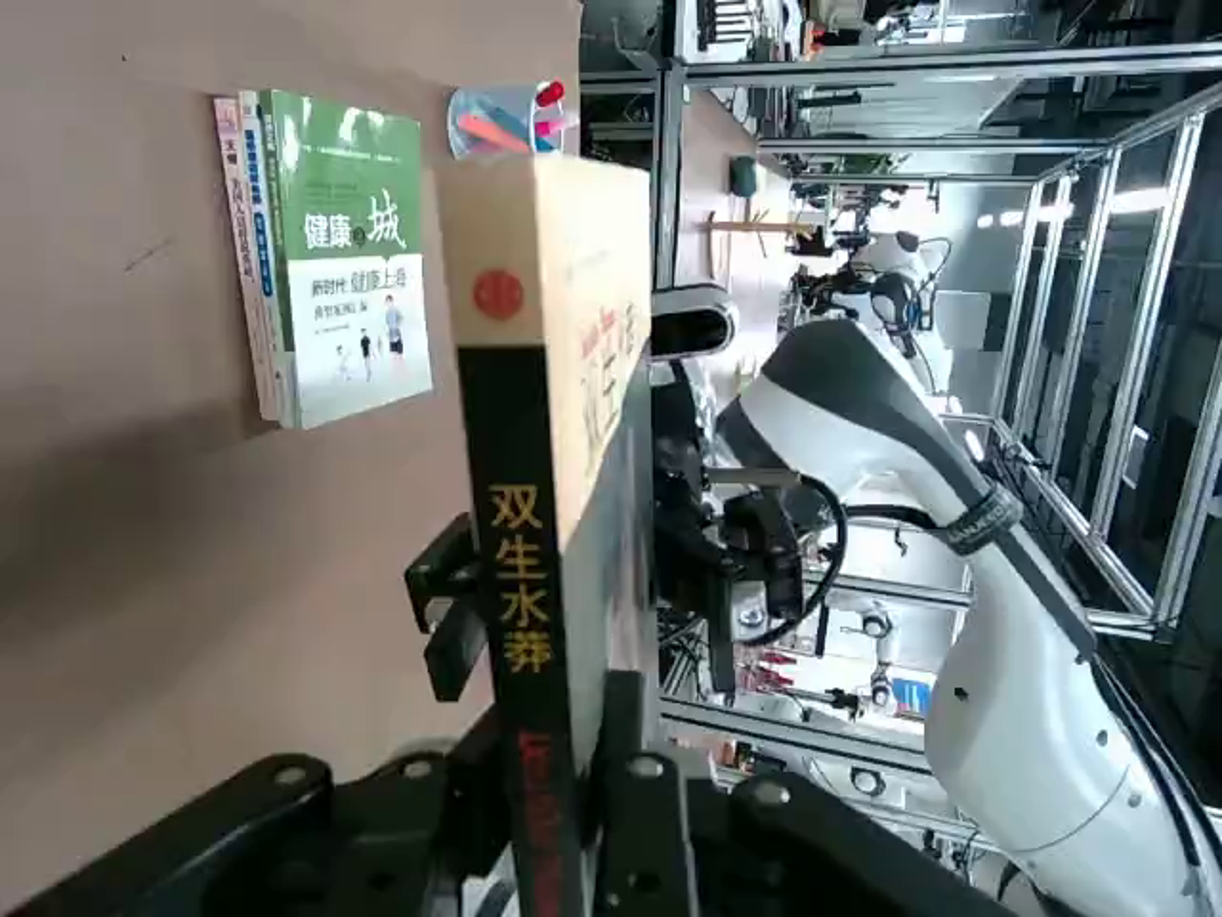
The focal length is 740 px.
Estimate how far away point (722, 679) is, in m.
0.35
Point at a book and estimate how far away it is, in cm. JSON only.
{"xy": [340, 161], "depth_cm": 56.4}
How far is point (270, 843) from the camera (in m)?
0.09
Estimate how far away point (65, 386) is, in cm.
43.0
